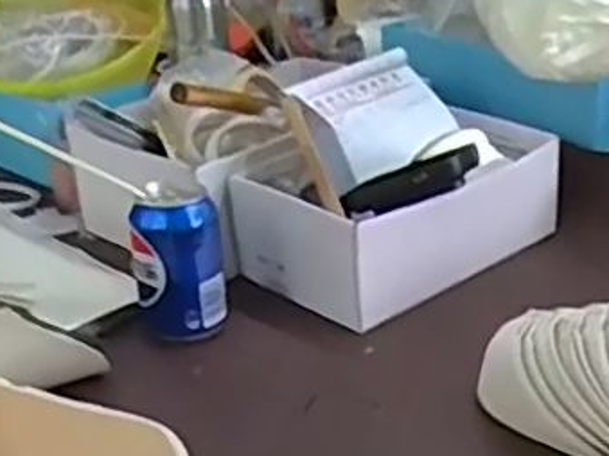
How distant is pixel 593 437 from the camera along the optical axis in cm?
56.1

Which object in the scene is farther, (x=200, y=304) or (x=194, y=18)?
(x=194, y=18)

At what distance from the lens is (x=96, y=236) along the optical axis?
102.5 centimetres

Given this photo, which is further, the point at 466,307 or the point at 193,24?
the point at 193,24

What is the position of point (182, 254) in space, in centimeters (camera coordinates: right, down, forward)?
(-8.9, 1.9, 77.0)

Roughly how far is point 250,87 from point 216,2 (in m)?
0.104

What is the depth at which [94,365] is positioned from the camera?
73.5 cm

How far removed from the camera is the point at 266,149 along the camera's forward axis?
87.3 cm

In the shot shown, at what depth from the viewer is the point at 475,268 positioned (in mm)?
856

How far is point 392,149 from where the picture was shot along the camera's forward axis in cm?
92.3

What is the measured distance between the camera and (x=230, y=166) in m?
0.859

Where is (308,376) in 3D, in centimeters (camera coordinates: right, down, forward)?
(0.3, 10.8, 74.7)

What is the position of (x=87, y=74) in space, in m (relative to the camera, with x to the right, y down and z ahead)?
(-0.230, -0.164, 1.141)

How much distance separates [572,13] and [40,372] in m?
0.489

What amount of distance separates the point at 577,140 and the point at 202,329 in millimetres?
415

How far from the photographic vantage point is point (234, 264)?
2.905 ft

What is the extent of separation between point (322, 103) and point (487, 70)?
0.632 feet

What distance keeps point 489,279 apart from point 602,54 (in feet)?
0.679

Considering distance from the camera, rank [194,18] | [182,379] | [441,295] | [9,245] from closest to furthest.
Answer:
[182,379]
[441,295]
[9,245]
[194,18]

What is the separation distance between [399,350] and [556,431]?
0.194 m

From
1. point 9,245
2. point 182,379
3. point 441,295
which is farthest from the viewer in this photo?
point 9,245

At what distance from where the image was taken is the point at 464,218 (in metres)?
0.814
